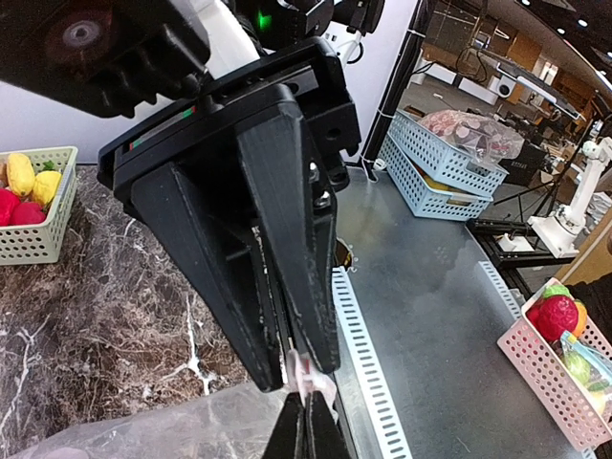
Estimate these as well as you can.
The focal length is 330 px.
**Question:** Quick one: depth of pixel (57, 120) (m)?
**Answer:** It's roughly 0.55 m from the lens.

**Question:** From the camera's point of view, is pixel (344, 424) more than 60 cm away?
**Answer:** no

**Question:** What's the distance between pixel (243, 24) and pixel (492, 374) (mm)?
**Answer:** roughly 554 mm

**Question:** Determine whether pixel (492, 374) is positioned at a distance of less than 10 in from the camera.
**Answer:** no

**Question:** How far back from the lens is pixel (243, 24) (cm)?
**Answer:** That's 15 cm.

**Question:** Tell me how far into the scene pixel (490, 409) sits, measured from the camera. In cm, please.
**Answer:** Its depth is about 38 cm.

